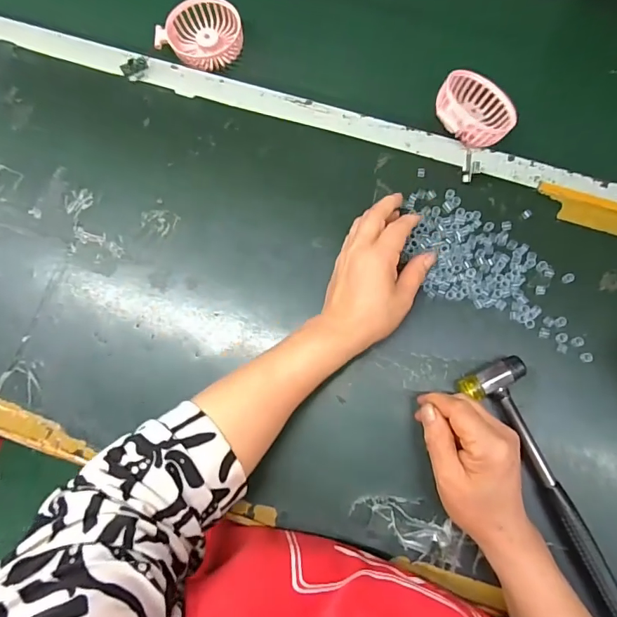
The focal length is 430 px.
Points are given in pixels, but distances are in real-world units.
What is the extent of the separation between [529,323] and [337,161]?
259 millimetres

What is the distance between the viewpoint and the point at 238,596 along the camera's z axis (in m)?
0.287

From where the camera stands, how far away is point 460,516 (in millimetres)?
342

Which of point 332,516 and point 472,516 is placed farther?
point 332,516

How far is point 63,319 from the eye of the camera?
46.2cm

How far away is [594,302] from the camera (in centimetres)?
40.7

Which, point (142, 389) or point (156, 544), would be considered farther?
point (142, 389)

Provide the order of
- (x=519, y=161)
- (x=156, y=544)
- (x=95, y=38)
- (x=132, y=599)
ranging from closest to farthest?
(x=132, y=599) → (x=156, y=544) → (x=519, y=161) → (x=95, y=38)

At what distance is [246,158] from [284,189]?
5.7 cm

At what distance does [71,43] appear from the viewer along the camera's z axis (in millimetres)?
516

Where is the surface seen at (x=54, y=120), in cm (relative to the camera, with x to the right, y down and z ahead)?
(-28.6, -21.5, 49.9)

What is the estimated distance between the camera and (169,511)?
307 mm

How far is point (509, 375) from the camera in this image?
0.383 m

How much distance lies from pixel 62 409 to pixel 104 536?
21.2cm

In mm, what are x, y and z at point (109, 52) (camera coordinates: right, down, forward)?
(-236, -307, 517)

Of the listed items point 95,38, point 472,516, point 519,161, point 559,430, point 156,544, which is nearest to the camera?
point 156,544

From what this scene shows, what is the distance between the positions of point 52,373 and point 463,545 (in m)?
0.421

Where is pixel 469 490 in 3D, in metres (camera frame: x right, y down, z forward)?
(0.126, 0.140, 0.332)

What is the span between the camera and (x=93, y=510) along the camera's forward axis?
0.913 feet

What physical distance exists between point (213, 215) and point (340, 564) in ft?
1.133

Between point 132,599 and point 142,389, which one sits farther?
point 142,389

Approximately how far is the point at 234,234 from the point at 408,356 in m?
0.223

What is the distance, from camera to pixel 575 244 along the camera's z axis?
0.416m
